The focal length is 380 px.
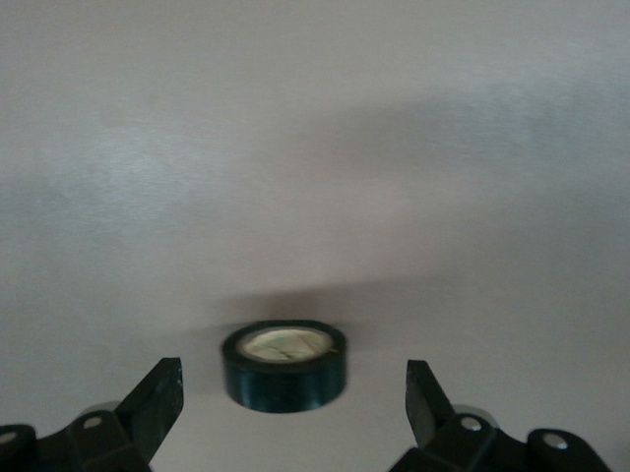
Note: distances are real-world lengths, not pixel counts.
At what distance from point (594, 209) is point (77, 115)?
24.1 centimetres

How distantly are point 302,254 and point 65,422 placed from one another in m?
0.16

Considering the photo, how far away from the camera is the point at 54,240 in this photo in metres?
0.18

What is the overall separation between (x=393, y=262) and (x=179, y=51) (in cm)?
13.4

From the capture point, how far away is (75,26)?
161 millimetres

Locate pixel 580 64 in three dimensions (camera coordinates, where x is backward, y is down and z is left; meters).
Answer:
(-0.165, -0.077, -0.114)

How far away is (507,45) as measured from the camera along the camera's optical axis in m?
0.16

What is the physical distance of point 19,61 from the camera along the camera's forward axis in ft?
0.54

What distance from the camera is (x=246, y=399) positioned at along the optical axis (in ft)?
0.49

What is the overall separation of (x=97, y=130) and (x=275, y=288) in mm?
108

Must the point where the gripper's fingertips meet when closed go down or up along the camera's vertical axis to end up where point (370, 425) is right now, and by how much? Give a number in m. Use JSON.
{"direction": "down", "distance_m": 0.036}

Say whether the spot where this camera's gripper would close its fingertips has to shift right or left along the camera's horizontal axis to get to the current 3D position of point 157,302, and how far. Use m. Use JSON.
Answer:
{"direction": "left", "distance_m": 0.069}

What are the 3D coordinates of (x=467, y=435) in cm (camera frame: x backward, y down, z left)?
(-10.0, 5.2, -3.9)

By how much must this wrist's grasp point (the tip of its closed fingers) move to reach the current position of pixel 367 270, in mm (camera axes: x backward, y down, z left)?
(-20, -47, -34)

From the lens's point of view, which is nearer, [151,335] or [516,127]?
[516,127]

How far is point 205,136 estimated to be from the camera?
17.1 centimetres

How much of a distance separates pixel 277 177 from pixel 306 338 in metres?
0.07

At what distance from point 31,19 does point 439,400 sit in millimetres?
218

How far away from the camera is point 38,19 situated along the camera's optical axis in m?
0.16

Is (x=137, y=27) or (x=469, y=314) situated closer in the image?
(x=137, y=27)

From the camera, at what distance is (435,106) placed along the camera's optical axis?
0.552 ft

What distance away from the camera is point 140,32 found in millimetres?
161

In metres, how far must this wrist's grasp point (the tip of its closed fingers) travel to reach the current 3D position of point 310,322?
0.03

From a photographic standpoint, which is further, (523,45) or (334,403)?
(334,403)

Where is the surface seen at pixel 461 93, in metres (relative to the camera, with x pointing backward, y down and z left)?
(-0.167, -0.065, -0.063)
